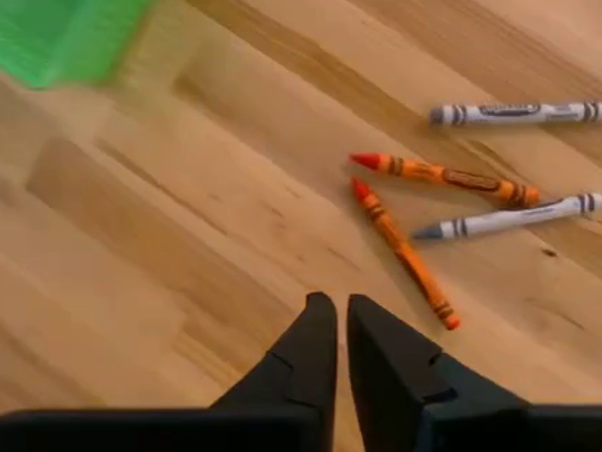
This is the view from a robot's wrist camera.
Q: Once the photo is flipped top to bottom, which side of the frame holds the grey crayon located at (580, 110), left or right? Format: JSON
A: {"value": "right"}
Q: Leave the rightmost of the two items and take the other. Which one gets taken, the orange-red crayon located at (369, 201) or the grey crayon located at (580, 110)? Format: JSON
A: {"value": "the orange-red crayon"}
